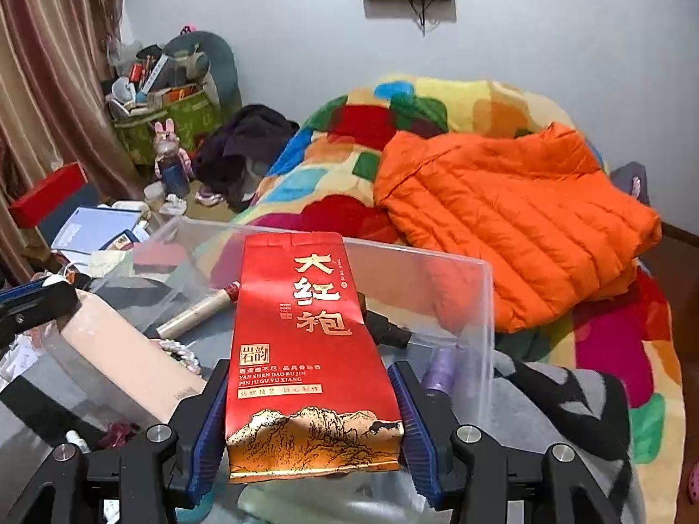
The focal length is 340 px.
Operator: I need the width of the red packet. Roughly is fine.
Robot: Best guess: 48 millimetres.
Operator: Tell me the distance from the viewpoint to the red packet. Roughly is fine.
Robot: Roughly 90 millimetres from the viewpoint.
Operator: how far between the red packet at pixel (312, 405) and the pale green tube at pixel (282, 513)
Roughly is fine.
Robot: About 104 millimetres, straight-line.
